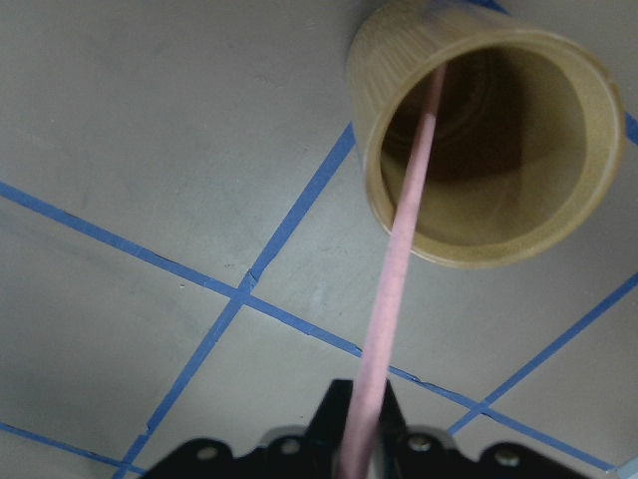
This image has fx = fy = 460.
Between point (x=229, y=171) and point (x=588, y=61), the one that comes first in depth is point (x=588, y=61).
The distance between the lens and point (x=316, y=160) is 0.286 m.
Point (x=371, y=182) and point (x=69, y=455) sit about 0.442 m from each other.
